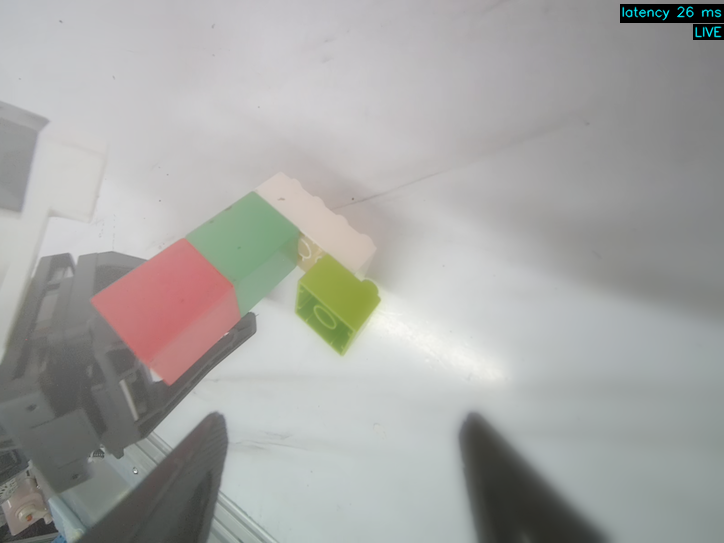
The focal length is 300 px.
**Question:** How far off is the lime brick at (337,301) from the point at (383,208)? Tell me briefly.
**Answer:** About 0.054 m apart.

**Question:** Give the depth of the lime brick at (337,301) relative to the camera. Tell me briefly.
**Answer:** That's 0.126 m.

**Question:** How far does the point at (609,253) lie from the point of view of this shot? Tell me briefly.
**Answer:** That's 0.124 m.

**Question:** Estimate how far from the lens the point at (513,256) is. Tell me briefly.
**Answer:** It's about 0.138 m away.

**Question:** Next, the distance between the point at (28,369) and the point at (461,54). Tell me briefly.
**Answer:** It comes to 0.209 m.

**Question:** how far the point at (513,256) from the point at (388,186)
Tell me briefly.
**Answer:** Around 0.063 m.

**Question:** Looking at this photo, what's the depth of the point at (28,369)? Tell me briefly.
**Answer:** About 0.112 m from the camera.

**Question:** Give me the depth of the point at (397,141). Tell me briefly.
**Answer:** 0.143 m from the camera.

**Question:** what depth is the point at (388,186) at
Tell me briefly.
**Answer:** It's about 0.150 m away.

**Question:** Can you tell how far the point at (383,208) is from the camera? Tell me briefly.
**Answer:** Approximately 0.154 m.

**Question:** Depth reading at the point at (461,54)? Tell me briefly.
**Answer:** Estimated at 0.124 m.

